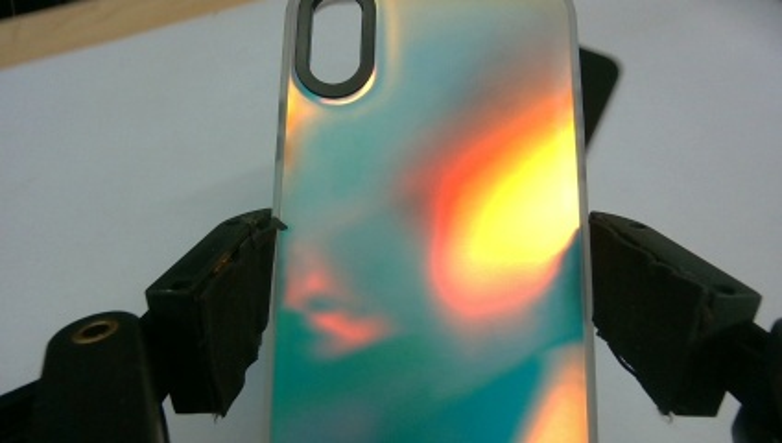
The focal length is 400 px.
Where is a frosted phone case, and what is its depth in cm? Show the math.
Position in the image: (432, 338)
Edges: (283, 221), (581, 221)
Span in pixels = 581 − 283 = 298 px
Physical span ≈ 6.2 cm
Distance from the camera = focal length × physical span / span in pixels = 400 × 6.2 / 298 = 8.3 cm
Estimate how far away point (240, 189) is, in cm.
21.1
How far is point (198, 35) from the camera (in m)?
0.274
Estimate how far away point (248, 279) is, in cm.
7.4
